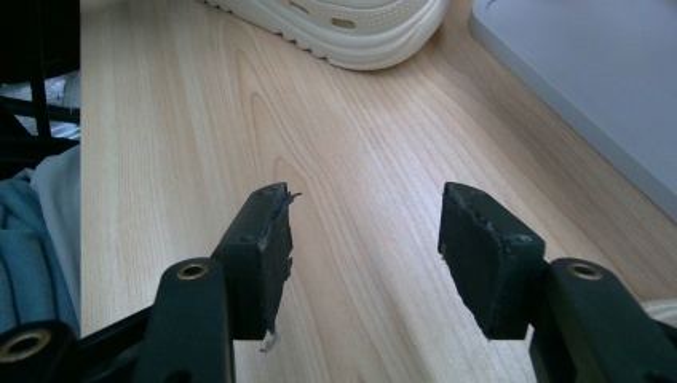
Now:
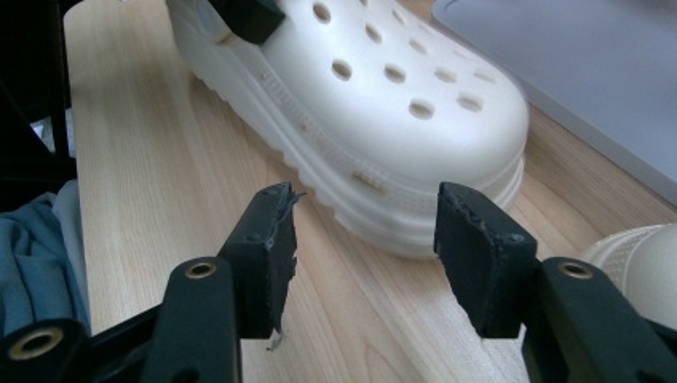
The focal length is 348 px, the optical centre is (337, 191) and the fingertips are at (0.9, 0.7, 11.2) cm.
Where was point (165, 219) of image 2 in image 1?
[164, 213]
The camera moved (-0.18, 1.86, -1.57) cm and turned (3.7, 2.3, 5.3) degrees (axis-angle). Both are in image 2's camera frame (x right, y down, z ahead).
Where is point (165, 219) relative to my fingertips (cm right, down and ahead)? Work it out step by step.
Same point in image 1: (164, 213)
Lens distortion: small
Corrected for the turn = (164, 213) rotated by (-3.7, -2.3, -5.3) degrees = (149, 253)
Shift in y = 253 - 219 = 34 px
Pixels from centre = 253 - 191 = 62 px
Depth = (focal length · move down - pixels from centre · move ahead) / shift = (348 · 1.86 - 62 · (-1.57)) / 34 = (647.28 - (-97.34)) / 34 = 744.62 / 34 = 21.9 cm
Right of the camera = (x - centre x) · depth / focal length = (165 - 337) · 21.9 / 348 = -10.8 cm
Down from the camera = (y - centre y) · depth / focal length = (219 - 191) · 21.9 / 348 = 1.8 cm
Offset = (right, down, depth) - fingertips = (-10.8, 1.8, 21.9) - (0.9, 0.7, 11.2) = (-11.7, 1.1, 10.7) cm
Between the fingers? no
